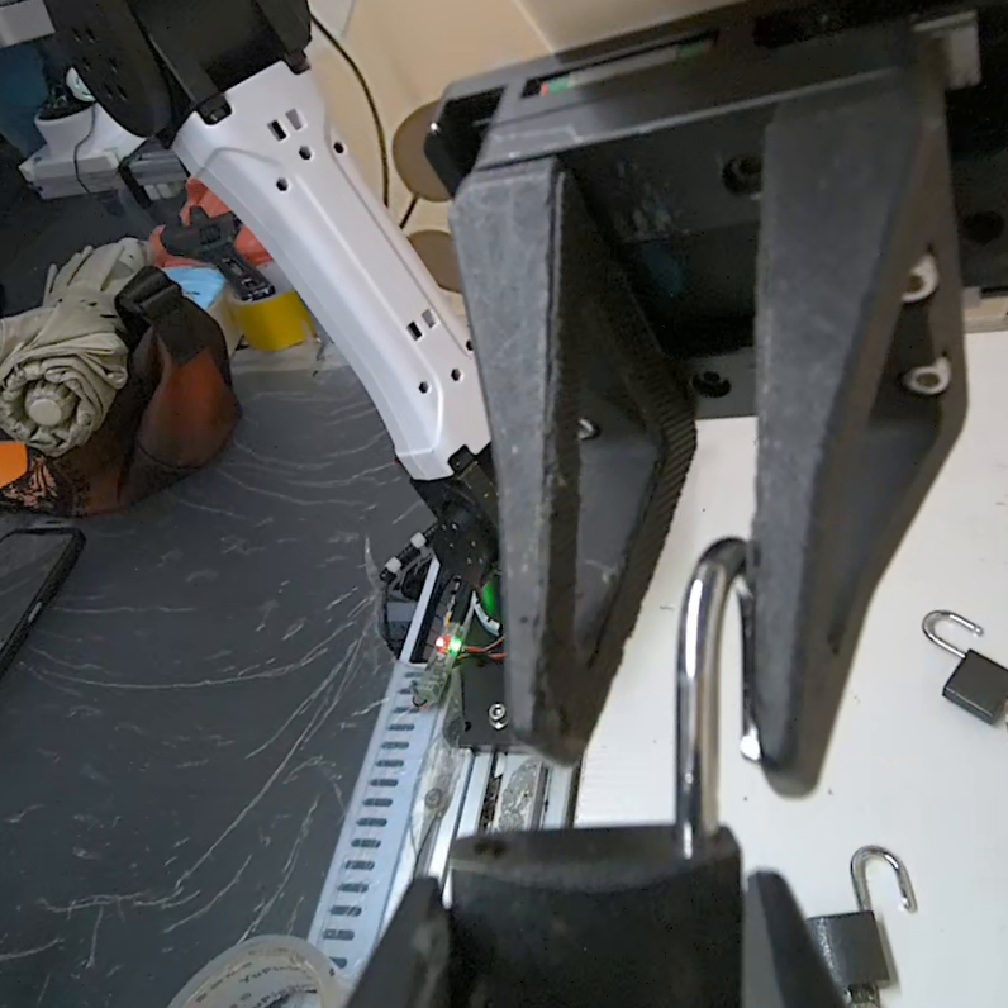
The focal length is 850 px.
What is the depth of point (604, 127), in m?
0.126
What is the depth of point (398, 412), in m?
0.432
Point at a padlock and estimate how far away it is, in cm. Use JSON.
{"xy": [598, 922], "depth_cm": 8.6}
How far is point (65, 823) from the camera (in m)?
0.515
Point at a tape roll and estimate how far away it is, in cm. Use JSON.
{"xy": [269, 970], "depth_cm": 40.0}
